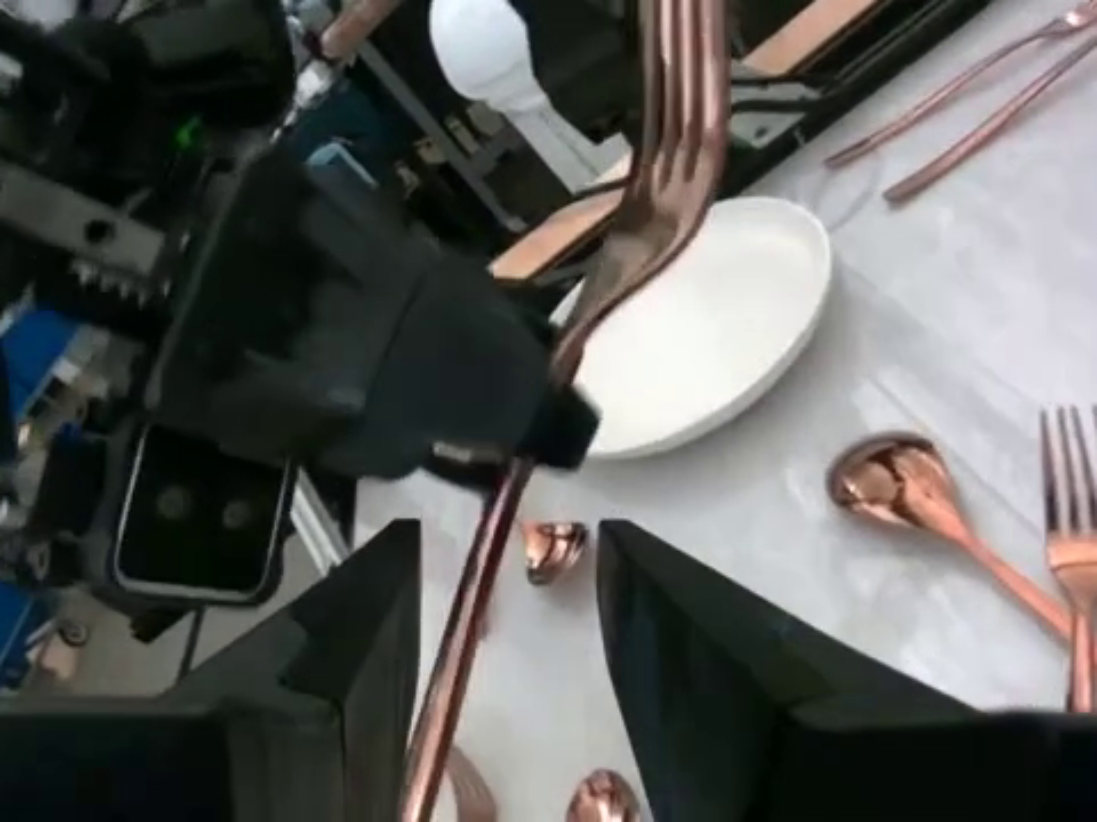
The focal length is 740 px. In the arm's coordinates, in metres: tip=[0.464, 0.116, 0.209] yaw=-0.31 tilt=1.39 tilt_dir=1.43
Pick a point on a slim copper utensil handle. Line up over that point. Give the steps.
Slim copper utensil handle: at (1011, 113)
Spot straight below the gripper: below the image
Offset right in the image ≈ 0.198 m
Offset up in the image ≈ 0.322 m
Image right, in the arm's axes = (cos(yaw), sin(yaw)) = (cos(-0.31), sin(-0.31)) = (0.952, -0.305)
Image up, in the arm's axes = (-sin(yaw), cos(yaw)) = (0.305, 0.952)
Move = offset right · image right + offset up · image up = 0.198 · (0.952, -0.305) + 0.322 · (0.305, 0.952) = (0.287, 0.246) m
New position = tip + move = (0.464, 0.116) + (0.287, 0.246) = (0.751, 0.362) m
Length of the move = √(0.287² + 0.246²) = 0.378 m
Lined up before moving (within 0.02 m)? 0.378 ≥ 0.02, so no
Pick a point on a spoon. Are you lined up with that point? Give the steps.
Spoon: at (892, 487)
Spot straight below the gripper: below the image
Offset right in the image ≈ 0.042 m
Offset up in the image ≈ 0.143 m
Image right, in the arm's axes = (cos(yaw), sin(yaw)) = (cos(-0.31), sin(-0.31)) = (0.952, -0.305)
Image up, in the arm's axes = (-sin(yaw), cos(yaw)) = (0.305, 0.952)
Move = offset right · image right + offset up · image up = 0.042 · (0.952, -0.305) + 0.143 · (0.305, 0.952) = (0.084, 0.123) m
New position = tip + move = (0.464, 0.116) + (0.084, 0.123) = (0.548, 0.239) m
Length of the move = √(0.084² + 0.123²) = 0.149 m
Lined up (within 0.02 m)? 0.149 ≥ 0.02, so no
